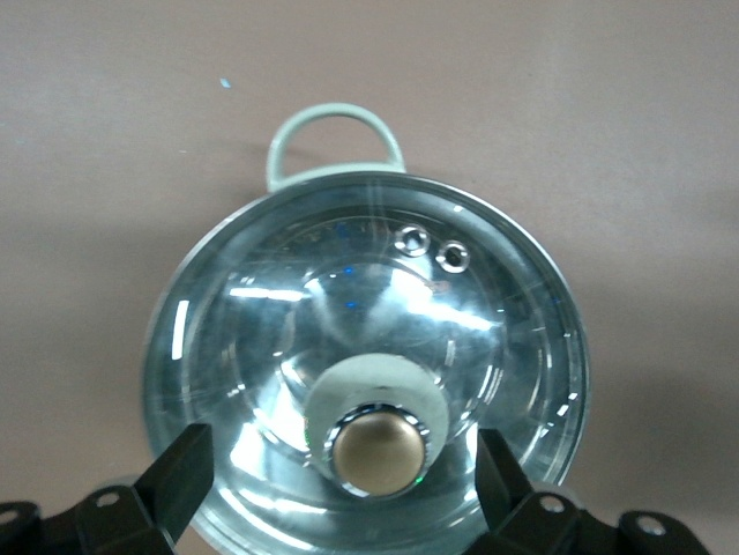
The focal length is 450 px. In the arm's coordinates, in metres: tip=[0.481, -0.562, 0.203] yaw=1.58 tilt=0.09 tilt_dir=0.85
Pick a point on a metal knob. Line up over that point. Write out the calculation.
Metal knob: at (375, 453)
Where the gripper would land: (344, 428)
Gap right in the picture ≈ 0.012 m
Gap up in the picture ≈ -0.012 m
Picture right, in the arm's axes = (cos(yaw), sin(yaw)) = (cos(1.58), sin(1.58)) = (-0.009, 1.000)
Picture up, in the arm's axes = (-sin(yaw), cos(yaw)) = (-1.000, -0.009)
Move = gap right × picture right + gap up × picture up = 0.012 × (-0.009, 1.000) + (-0.012) × (-1.000, -0.009) = (0.012, 0.012) m
Goal = tip + move = (0.481, -0.562) + (0.012, 0.012) = (0.493, -0.550) m
Length of the move = √(0.012² + 0.012²) = 0.017 m
Lined up already (within 0.02 m)? 0.017 < 0.02, so yes
